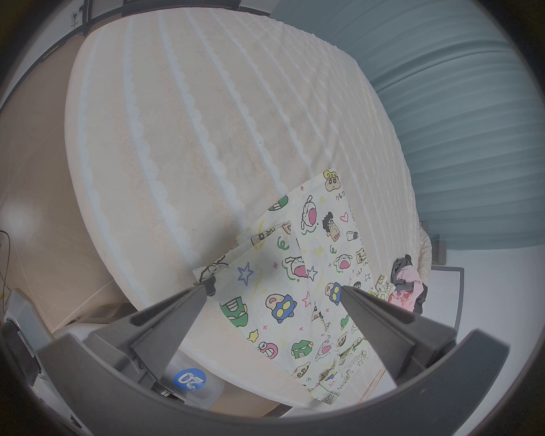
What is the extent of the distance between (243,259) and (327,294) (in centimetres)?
19.8

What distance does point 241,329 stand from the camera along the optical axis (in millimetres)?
152

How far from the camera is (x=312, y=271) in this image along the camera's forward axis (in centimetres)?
23.9

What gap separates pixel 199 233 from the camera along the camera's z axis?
15.5 cm

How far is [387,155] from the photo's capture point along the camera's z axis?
54.1cm

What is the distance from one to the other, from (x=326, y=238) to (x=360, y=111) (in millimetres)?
542

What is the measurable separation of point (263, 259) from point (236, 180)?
4.16 inches

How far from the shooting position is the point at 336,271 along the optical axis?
27.4 cm

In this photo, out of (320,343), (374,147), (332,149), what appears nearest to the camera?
(320,343)

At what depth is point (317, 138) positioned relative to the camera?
0.28 meters

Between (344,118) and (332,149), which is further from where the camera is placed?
(344,118)

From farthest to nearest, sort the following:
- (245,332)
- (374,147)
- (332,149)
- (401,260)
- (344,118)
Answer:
(401,260) → (374,147) → (344,118) → (332,149) → (245,332)

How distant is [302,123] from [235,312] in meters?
0.33

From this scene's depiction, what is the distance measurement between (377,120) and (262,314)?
2.950 feet

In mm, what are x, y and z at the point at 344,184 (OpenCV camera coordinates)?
(167, -77, 312)

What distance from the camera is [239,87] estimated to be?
19.4cm

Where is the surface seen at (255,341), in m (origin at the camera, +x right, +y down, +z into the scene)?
(-0.023, 0.172, 0.167)

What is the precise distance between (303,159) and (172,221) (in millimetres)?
225

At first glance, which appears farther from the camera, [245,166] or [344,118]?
[344,118]

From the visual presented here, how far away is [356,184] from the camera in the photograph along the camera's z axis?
1.124ft

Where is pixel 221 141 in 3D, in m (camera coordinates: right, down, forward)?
(-0.066, -0.101, 0.178)

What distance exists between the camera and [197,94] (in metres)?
0.16

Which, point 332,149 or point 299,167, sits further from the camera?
point 332,149
